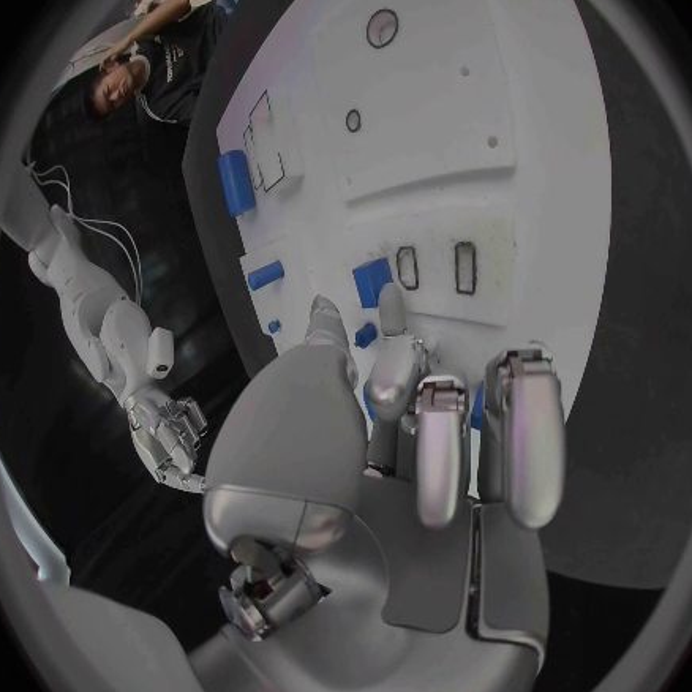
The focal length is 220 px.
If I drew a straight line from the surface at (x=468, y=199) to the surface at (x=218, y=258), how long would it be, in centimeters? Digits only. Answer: 46.3
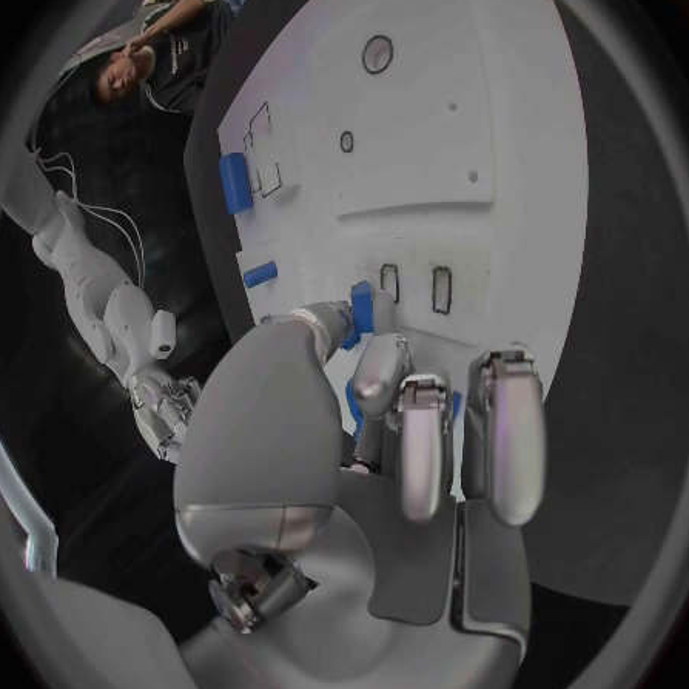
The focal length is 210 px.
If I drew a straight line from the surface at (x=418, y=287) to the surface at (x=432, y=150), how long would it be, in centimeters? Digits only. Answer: 6.7
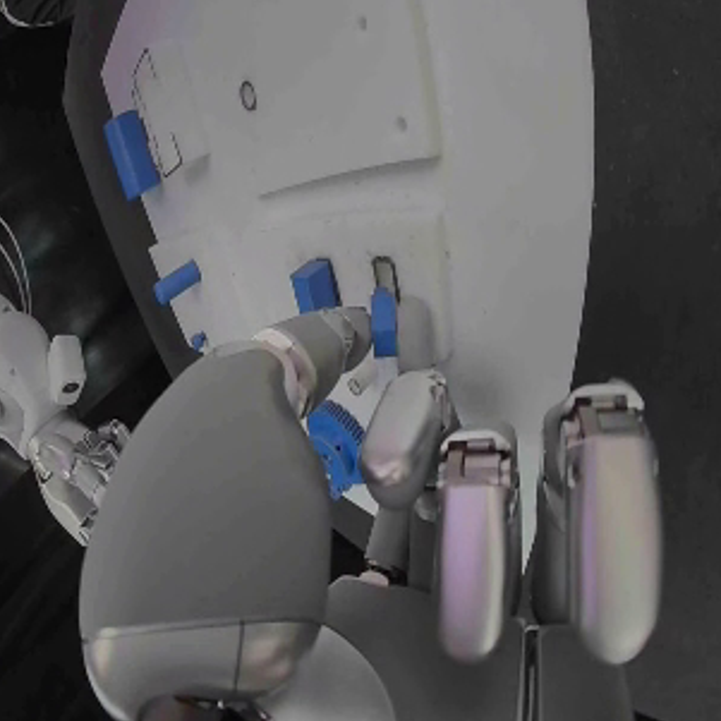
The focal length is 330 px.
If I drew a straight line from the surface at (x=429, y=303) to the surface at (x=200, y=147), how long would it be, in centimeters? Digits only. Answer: 16.3
